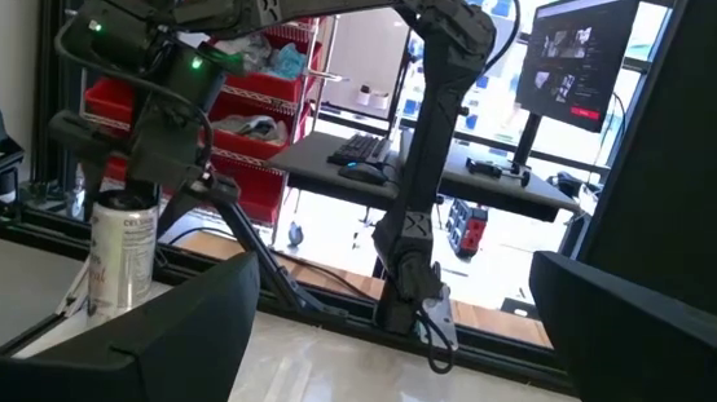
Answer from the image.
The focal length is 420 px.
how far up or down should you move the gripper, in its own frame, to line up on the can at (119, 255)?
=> down: 5.4 in
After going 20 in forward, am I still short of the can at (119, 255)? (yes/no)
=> no
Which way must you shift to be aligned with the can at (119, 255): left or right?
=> left
